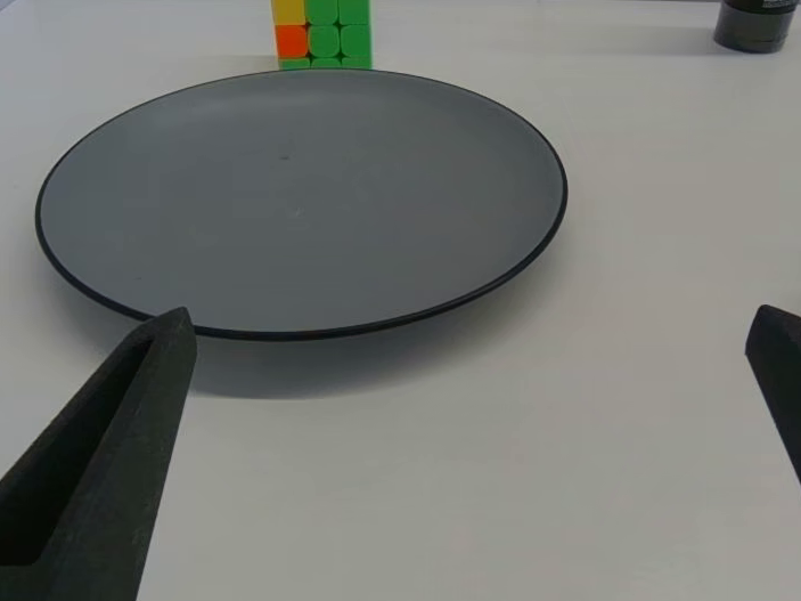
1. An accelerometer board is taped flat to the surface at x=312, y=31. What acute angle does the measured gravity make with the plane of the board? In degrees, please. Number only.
0
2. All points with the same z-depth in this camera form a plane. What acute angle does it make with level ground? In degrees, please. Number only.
52
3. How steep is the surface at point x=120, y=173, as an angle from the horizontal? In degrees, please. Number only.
22
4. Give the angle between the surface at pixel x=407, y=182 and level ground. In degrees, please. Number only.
3
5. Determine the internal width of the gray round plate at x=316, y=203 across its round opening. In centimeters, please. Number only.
20.7
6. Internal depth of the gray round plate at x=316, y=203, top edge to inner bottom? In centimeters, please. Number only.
1.6
